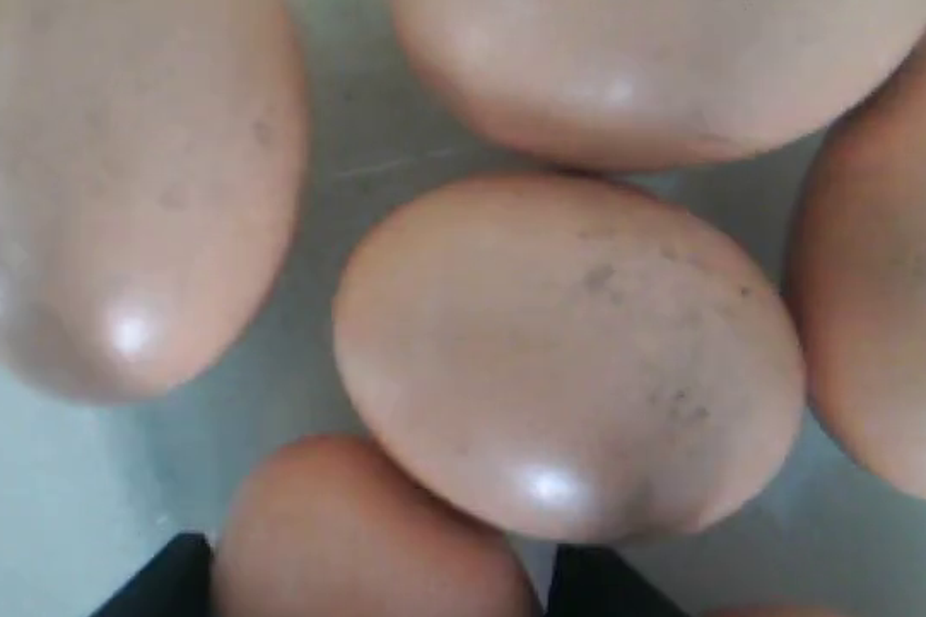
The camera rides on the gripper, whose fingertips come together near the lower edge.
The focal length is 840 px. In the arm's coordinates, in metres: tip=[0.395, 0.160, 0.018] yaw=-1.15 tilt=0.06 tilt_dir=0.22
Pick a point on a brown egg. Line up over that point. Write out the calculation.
Brown egg: pixel (110, 146)
Spot straight below the gripper: (379, 595)
Gap right in the image ≈ -0.030 m
Gap up in the image ≈ 0.062 m
Image right, in the arm's axes = (cos(yaw), sin(yaw)) = (cos(-1.15), sin(-1.15)) = (0.408, -0.913)
Image up, in the arm's axes = (-sin(yaw), cos(yaw)) = (0.913, 0.408)
Move = gap right × image right + gap up × image up = -0.030 × (0.408, -0.913) + 0.062 × (0.913, 0.408) = (0.044, 0.053) m
New position = tip + move = (0.395, 0.160) + (0.044, 0.053) = (0.439, 0.213) m
Distance to move = √(0.044² + 0.053²) = 0.069 m
Lined up before moving (within 0.02 m)? 0.069 ≥ 0.02, so no
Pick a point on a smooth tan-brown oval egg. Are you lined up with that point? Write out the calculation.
Smooth tan-brown oval egg: pixel (861, 231)
Spot straight below the gripper: (379, 595)
Gap right in the image ≈ 0.054 m
Gap up in the image ≈ 0.054 m
Image right, in the arm's axes = (cos(yaw), sin(yaw)) = (cos(-1.15), sin(-1.15)) = (0.408, -0.913)
Image up, in the arm's axes = (-sin(yaw), cos(yaw)) = (0.913, 0.408)
Move = gap right × image right + gap up × image up = 0.054 × (0.408, -0.913) + 0.054 × (0.913, 0.408) = (0.071, -0.027) m
New position = tip + move = (0.395, 0.160) + (0.071, -0.027) = (0.466, 0.133) m
Distance to move = √(0.071² + (-0.027)²) = 0.076 m
Lined up (within 0.02 m)? 0.076 ≥ 0.02, so no
